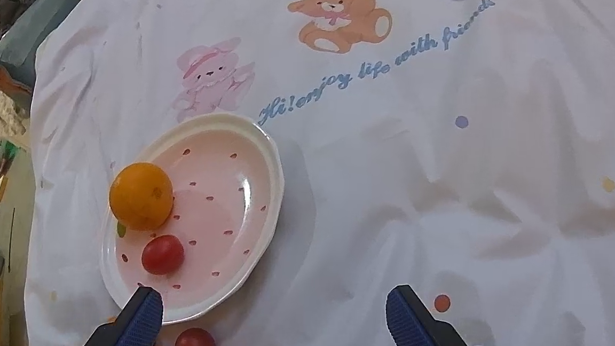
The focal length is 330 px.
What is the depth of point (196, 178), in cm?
31.4
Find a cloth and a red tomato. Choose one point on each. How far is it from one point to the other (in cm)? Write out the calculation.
Cloth: pixel (499, 140), depth ~ 19.2 cm
Red tomato: pixel (164, 253), depth ~ 26.0 cm
Difference across the image ~ 26.7 cm
Depth difference = 26.0 - 19.2 = 6.8 cm
Straight-line distance = sqrt(difference across the image**2 + depth difference**2) = sqrt(26.7**2 + 6.8**2) = 27.6 cm
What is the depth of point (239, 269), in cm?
24.2
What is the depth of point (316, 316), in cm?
20.0
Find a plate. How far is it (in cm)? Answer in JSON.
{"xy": [220, 162], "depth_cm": 30.8}
